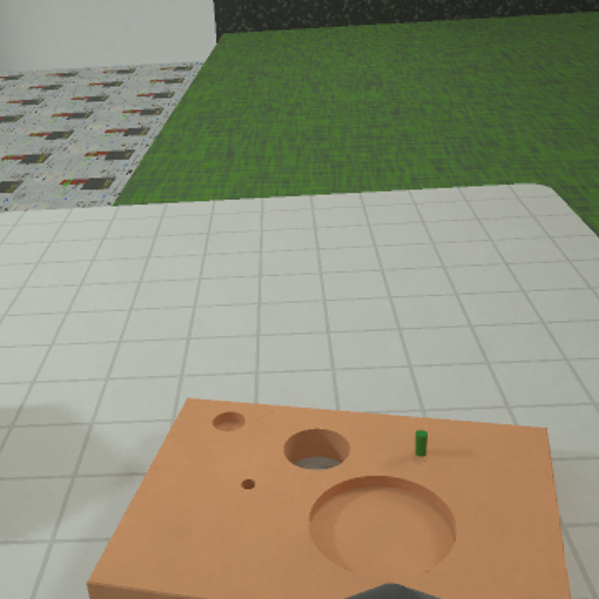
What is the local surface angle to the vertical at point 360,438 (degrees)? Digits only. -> 90
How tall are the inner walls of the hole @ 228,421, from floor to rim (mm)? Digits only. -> 4
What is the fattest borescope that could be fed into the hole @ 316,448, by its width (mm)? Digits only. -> 23
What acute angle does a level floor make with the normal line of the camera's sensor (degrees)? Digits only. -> 27
